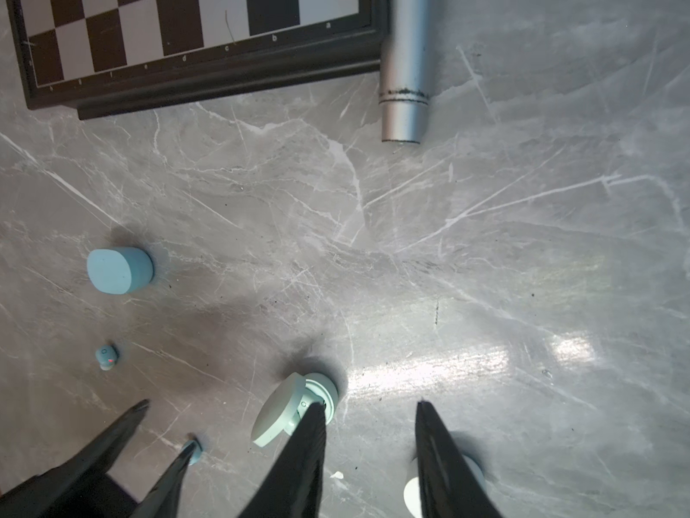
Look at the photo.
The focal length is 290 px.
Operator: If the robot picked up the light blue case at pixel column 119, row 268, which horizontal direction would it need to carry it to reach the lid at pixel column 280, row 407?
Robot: right
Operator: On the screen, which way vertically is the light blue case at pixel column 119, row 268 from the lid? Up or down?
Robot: up
